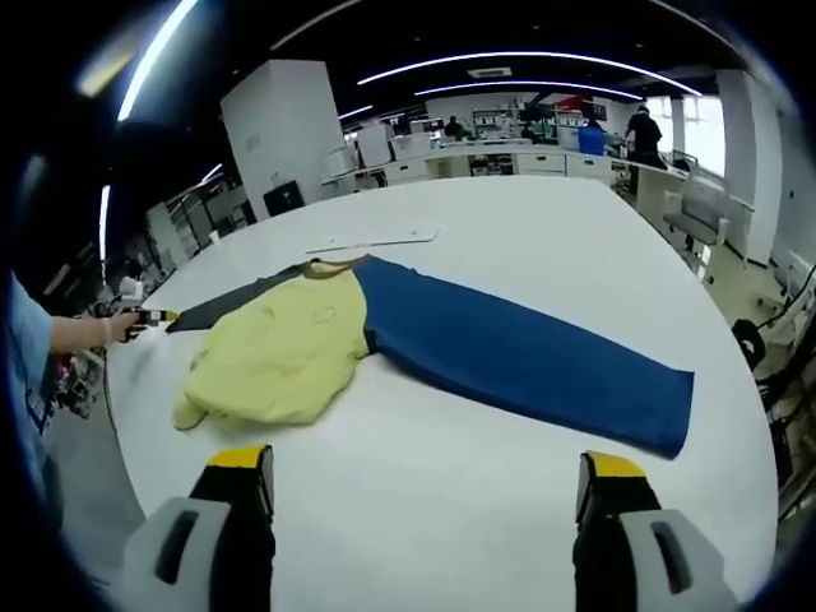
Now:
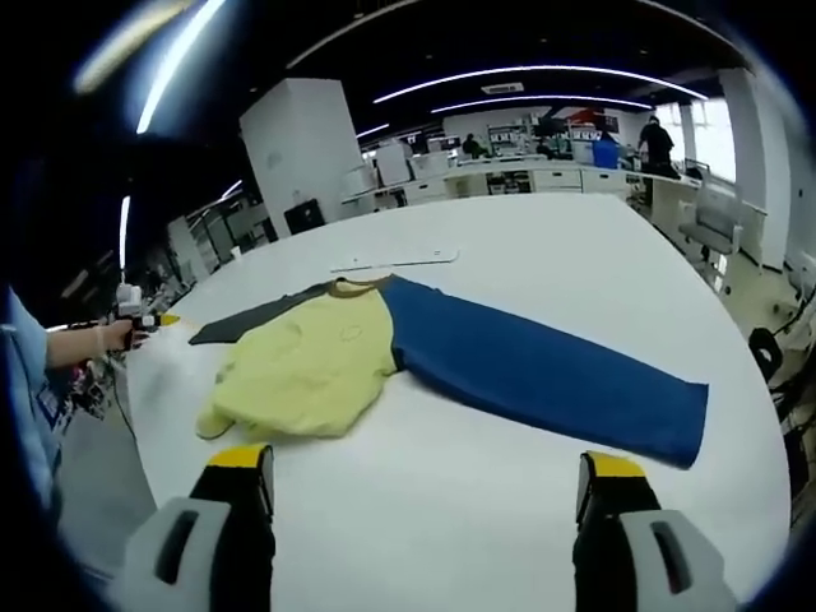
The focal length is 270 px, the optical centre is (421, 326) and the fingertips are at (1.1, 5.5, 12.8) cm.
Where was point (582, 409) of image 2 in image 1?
[564, 395]
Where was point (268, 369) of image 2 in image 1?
[240, 354]
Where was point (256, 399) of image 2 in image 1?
[229, 387]
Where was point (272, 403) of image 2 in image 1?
[245, 390]
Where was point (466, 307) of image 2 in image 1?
[443, 288]
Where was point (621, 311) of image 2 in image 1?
[606, 295]
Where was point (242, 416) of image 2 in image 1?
[215, 405]
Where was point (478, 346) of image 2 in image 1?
[455, 327]
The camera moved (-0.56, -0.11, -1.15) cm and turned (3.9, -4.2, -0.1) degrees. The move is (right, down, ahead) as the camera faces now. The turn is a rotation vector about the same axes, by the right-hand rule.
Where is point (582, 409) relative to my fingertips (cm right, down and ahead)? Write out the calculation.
Match in image 1: (564, 395)
Lens distortion: too large to triangulate
Depth by eye ≈ 17.6 cm
Right of the camera ≈ 12.5 cm
Down from the camera ≈ 6.5 cm
From the fingertips = (right, down, depth) − fingertips = (12.5, 6.5, 17.6) − (1.1, 5.5, 12.8) = (11.4, 1.0, 4.8) cm
Would closing now pinch that exact spot? no
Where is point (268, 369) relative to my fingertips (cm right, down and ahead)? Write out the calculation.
Match in image 1: (240, 354)
Lens distortion: too large to triangulate
Depth by eye ≈ 27.3 cm
Right of the camera ≈ -17.7 cm
Down from the camera ≈ 4.9 cm
From the fingertips = (right, down, depth) − fingertips = (-17.7, 4.9, 27.3) − (1.1, 5.5, 12.8) = (-18.8, -0.6, 14.5) cm
Would closing now pinch that exact spot? no
